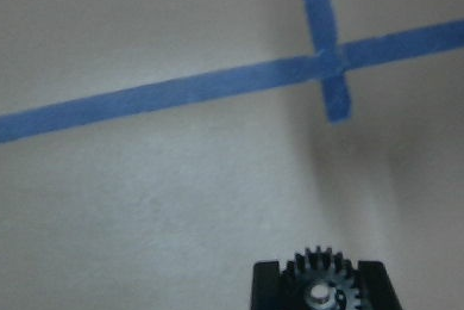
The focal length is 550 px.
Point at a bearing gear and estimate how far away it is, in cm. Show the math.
Location: (318, 281)
Edge pixels: (283, 296), (357, 288)
Size in the image = √((357 - 283)² + (296 - 288)²) = 74 px
Real size ≈ 1.9 cm
Distance = focal length · real size / size in the image = 550 · 1.9 / 74 = 14.1 cm
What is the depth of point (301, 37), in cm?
19.8
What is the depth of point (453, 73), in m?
0.20
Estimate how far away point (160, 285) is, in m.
0.21
